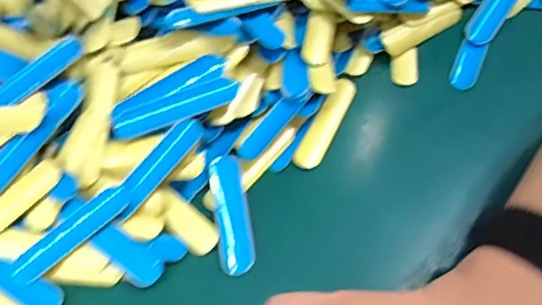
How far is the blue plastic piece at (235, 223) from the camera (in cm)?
27.4
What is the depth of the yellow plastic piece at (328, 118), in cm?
30.1
